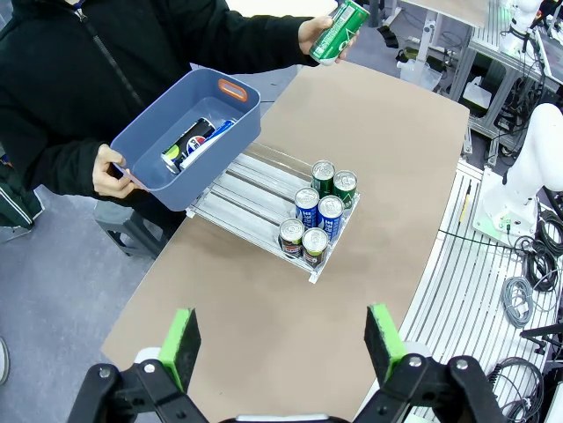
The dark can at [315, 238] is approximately 0.05 m in width.
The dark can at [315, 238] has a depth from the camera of 0.62 m.
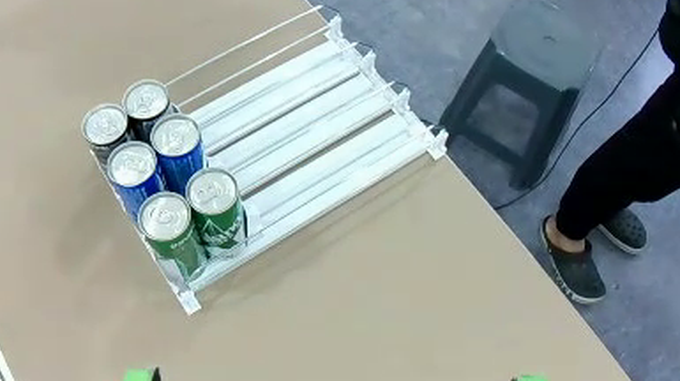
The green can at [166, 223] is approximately 0.05 m in width.
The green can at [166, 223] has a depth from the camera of 0.60 m.
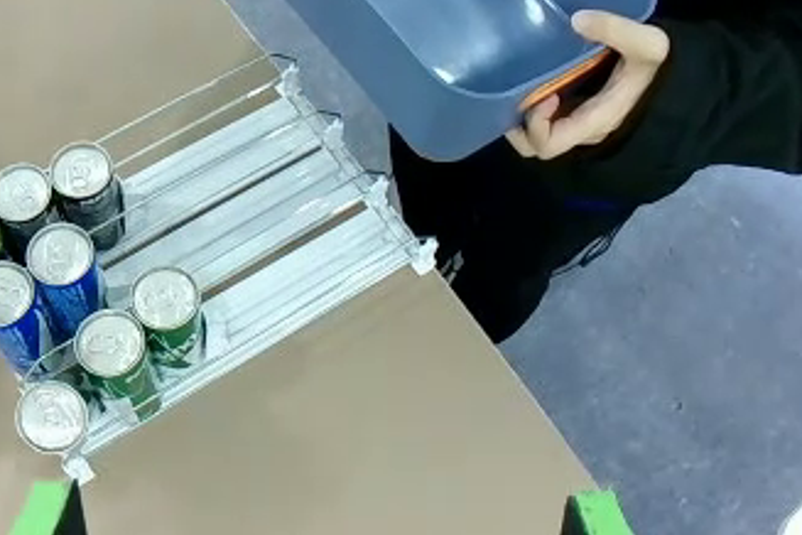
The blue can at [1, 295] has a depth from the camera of 0.63 m.
